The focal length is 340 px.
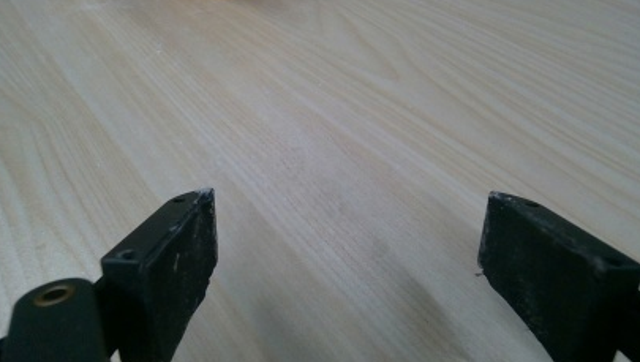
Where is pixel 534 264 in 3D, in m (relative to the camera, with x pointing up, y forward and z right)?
(-0.018, 0.075, 0.046)

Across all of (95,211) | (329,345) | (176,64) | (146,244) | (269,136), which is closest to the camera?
(146,244)

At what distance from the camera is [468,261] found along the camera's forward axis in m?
0.127

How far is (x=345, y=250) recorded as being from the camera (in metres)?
0.127

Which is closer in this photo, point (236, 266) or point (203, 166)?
point (236, 266)

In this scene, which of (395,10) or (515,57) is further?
(395,10)

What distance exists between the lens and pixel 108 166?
0.469 ft

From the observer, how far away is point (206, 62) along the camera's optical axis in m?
0.183

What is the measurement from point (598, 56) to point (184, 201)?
238 millimetres

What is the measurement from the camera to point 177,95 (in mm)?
168

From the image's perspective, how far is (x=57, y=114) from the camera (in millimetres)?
158

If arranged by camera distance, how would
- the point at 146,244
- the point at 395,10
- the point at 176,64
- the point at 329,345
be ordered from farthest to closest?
the point at 395,10 → the point at 176,64 → the point at 329,345 → the point at 146,244

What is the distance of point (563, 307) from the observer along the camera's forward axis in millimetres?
67

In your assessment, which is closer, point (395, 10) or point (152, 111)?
point (152, 111)

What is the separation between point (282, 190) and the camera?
0.461 feet

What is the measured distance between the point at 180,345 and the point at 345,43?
0.169 meters

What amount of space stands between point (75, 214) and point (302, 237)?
0.088m

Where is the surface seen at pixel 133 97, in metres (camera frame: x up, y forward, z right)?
(0.041, 0.166, -0.092)

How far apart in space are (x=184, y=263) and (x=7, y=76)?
17.5 centimetres

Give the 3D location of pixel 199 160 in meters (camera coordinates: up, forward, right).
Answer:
(0.009, 0.147, -0.052)

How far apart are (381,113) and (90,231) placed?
133mm

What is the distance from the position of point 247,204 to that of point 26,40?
16.9cm

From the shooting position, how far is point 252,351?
10.7 cm
